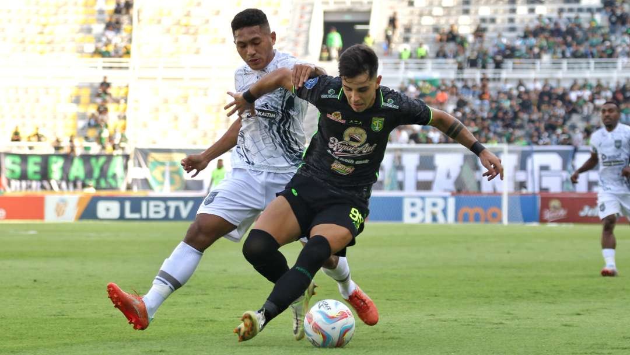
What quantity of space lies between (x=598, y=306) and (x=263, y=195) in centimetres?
440

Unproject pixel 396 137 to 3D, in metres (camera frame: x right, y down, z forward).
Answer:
(2.93, -1.44, 69.94)

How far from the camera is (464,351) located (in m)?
11.3

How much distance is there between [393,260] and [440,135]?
39.1 metres

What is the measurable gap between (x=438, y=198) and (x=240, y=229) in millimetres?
43604

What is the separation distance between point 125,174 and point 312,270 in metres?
52.2

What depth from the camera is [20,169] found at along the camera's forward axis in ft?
212

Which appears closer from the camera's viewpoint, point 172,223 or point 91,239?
point 91,239

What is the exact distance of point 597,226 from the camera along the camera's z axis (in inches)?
2124

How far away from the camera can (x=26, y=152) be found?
214 feet

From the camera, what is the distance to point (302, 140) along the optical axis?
14.5 meters

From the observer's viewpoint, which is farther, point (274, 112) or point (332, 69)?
point (332, 69)

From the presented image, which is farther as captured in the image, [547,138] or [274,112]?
[547,138]

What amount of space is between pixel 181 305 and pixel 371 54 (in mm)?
5620

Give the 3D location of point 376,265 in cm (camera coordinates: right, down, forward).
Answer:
(87, 125, 2762)

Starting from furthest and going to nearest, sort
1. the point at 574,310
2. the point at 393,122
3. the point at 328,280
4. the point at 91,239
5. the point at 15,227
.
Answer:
the point at 15,227, the point at 91,239, the point at 328,280, the point at 574,310, the point at 393,122

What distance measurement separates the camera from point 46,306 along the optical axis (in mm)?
16719

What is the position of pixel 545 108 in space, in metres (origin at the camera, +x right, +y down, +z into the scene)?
(8.47, -2.54, 71.44)

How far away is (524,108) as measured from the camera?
71625 mm

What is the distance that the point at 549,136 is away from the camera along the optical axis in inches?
2692

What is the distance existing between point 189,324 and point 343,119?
247 cm

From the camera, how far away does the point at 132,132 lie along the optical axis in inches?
3056

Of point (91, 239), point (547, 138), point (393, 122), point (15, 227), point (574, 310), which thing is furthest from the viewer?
point (547, 138)
